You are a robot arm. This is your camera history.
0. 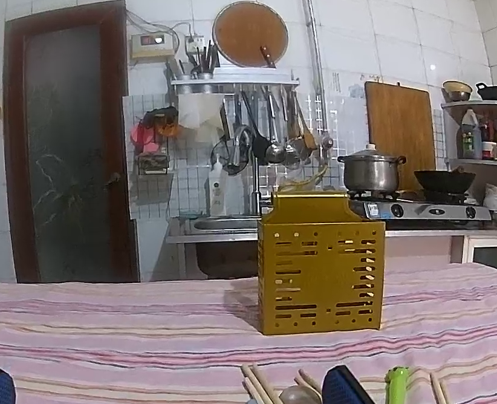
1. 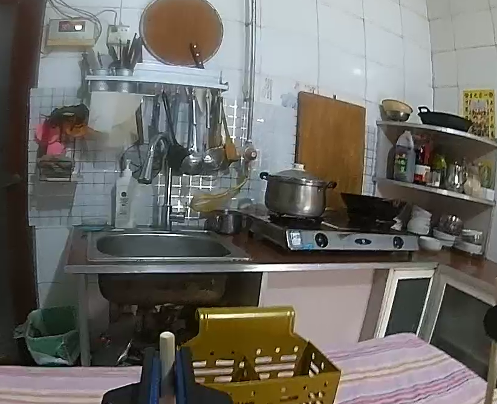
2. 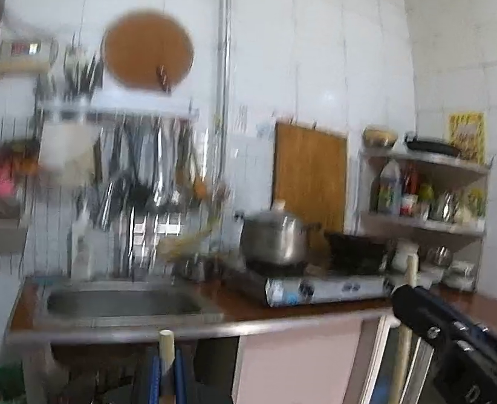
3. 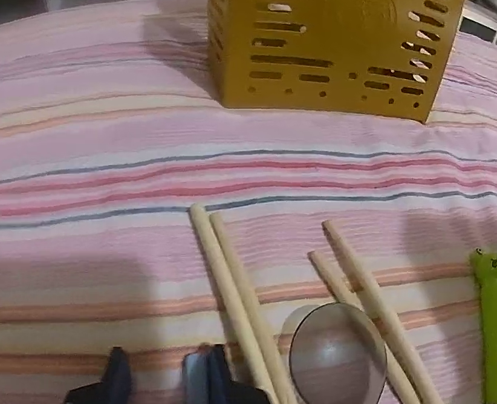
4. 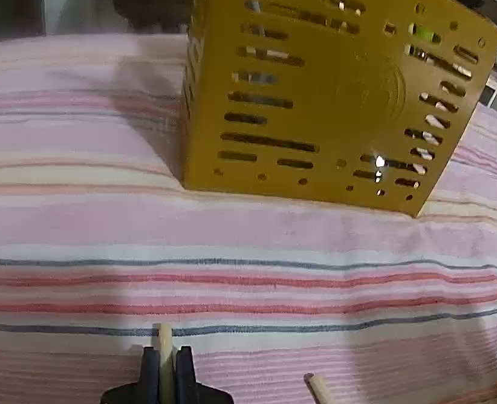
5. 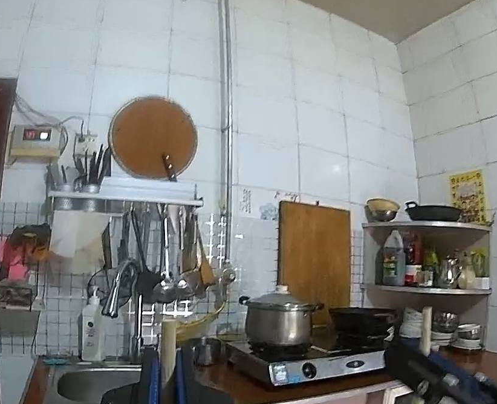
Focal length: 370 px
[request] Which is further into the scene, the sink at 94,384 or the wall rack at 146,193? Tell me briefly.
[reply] The wall rack is the more distant one.
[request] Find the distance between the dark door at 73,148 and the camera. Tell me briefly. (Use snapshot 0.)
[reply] 1.640 metres or so.
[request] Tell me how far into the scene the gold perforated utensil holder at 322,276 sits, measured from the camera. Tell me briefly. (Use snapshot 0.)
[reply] Maybe 0.419 metres.
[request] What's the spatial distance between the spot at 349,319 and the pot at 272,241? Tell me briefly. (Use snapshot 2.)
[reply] Around 0.360 metres, point to point.
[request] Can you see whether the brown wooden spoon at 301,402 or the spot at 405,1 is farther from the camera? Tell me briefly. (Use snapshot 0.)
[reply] The spot at 405,1 is further.
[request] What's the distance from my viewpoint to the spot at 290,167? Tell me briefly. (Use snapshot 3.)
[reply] I'd estimate 0.182 metres.
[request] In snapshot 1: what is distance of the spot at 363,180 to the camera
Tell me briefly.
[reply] I'd estimate 2.011 metres.
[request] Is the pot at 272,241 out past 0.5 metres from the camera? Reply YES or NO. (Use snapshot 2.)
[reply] YES
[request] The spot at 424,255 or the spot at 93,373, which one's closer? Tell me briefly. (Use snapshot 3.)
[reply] It looks like the spot at 93,373 is nearer.
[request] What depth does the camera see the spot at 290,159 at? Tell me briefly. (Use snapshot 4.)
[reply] I'd say 0.183 metres.
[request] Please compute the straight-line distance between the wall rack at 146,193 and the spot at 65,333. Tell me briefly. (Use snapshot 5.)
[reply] I get 0.620 metres.
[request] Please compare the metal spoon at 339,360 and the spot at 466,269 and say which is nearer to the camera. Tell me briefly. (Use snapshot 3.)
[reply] The metal spoon at 339,360 sits closer.
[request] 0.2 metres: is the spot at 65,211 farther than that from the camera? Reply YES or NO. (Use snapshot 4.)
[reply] NO
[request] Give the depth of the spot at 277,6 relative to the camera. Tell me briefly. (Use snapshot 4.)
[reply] Depth: 0.132 metres.
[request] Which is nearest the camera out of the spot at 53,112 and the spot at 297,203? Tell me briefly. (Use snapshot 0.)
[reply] The spot at 297,203 is closer.
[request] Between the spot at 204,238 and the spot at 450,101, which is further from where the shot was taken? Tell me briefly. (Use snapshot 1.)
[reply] The spot at 450,101, it's more distant.
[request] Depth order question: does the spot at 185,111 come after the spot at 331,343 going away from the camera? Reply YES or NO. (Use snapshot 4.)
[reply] YES
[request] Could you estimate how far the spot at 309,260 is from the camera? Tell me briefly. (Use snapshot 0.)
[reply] The depth is 0.417 metres.
